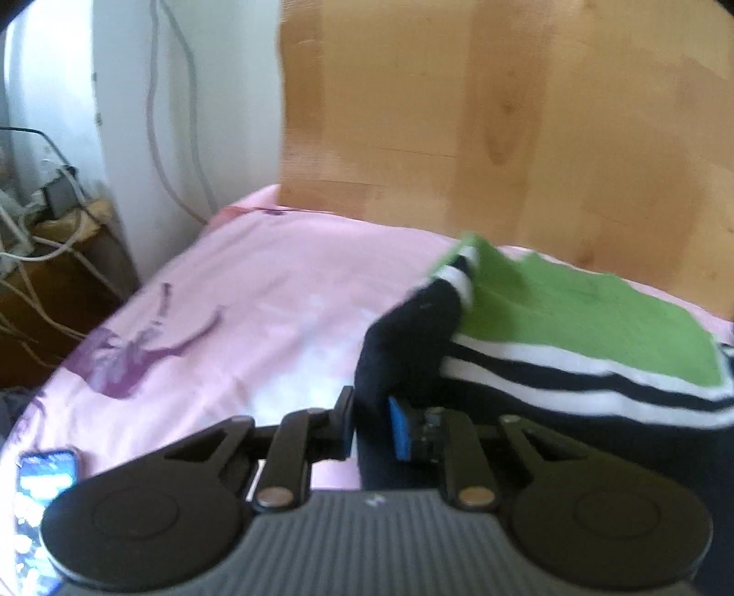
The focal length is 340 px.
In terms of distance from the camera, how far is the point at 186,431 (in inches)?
7.19

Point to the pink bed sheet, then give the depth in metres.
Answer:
(257, 294), 0.287 metres

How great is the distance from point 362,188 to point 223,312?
0.247 m

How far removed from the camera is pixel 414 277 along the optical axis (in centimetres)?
32.4

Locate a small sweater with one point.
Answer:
(574,330)

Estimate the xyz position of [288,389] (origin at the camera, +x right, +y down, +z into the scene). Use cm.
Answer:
(-5.6, 5.0, 21.6)

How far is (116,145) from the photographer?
1.107 ft

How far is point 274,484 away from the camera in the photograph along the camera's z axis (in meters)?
0.062

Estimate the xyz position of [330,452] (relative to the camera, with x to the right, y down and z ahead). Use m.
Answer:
(-0.013, 0.042, 0.096)

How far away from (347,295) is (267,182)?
0.872 feet

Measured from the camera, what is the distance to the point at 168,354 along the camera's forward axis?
0.227 m

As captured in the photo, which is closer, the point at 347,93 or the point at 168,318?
the point at 168,318

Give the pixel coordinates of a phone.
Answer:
[41,482]

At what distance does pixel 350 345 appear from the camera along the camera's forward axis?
0.249 meters

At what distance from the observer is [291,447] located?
77 mm

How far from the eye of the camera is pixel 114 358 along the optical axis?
0.215 metres

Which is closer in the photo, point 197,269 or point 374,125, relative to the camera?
point 197,269

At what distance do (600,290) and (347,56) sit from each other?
38.7 cm

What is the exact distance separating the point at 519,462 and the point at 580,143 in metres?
0.401

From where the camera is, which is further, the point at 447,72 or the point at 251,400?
the point at 447,72

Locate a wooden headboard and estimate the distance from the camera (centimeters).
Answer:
(505, 115), 32.7 centimeters
